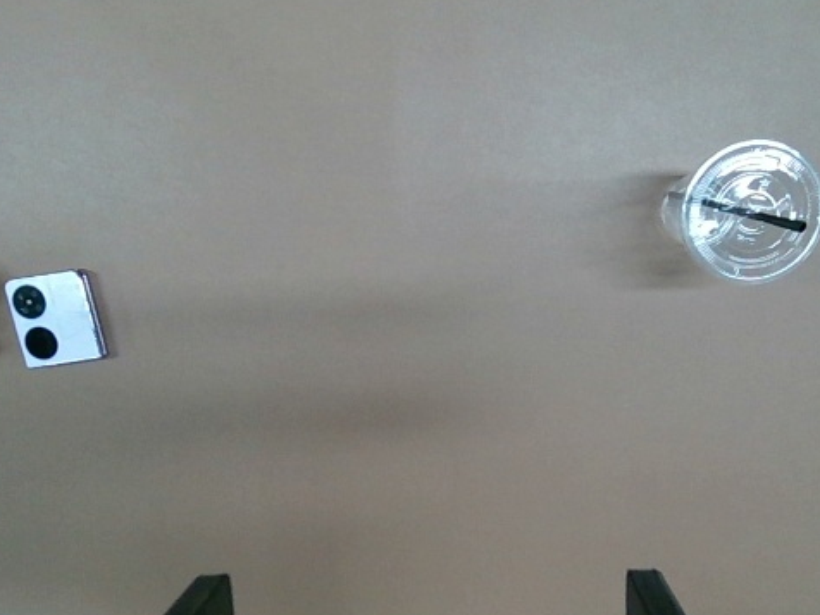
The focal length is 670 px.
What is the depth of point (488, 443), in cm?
64.0
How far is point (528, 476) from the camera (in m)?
0.644
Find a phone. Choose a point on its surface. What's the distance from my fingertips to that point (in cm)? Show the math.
Where the fingertips would meet: at (430, 583), depth ≈ 16.4 cm
Phone: at (54, 316), depth ≈ 61.7 cm
Ahead = object depth - fingertip depth = 61.7 - 16.4 = 45.3 cm
Right of the fingertips ≈ -38.1 cm
Down from the fingertips ≈ -8.2 cm
Distance = sqrt(ahead^2 + right^2 + down^2) = sqrt(45.3^2 + (-38.1)^2 + (-8.2)^2) = 59.8 cm
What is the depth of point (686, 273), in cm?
59.8
